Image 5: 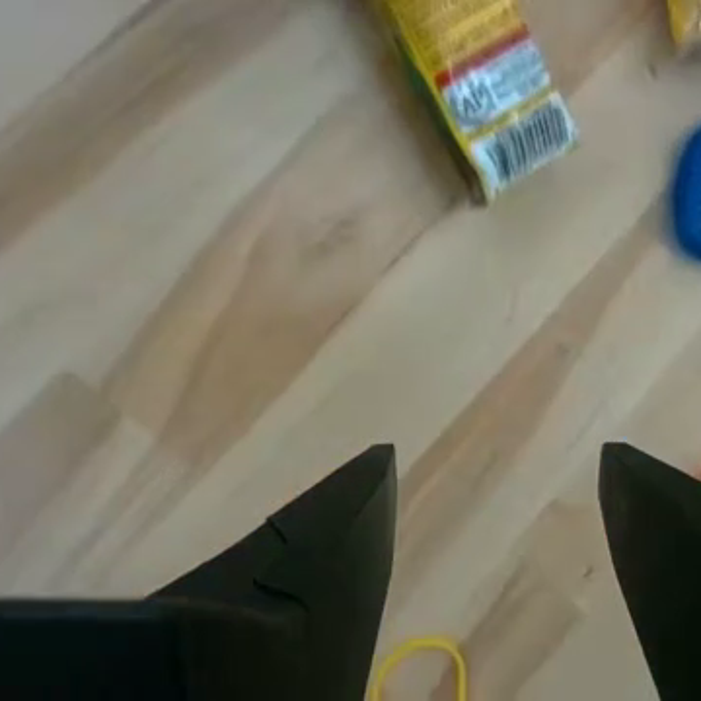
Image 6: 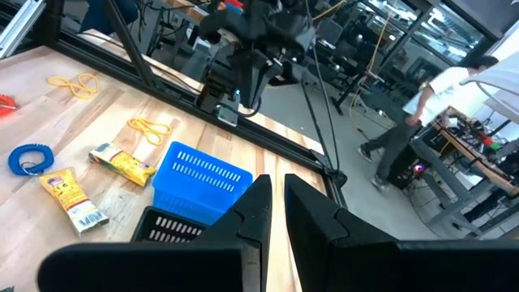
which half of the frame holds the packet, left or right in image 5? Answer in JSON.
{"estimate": "right"}
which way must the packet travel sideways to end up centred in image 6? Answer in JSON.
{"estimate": "right"}
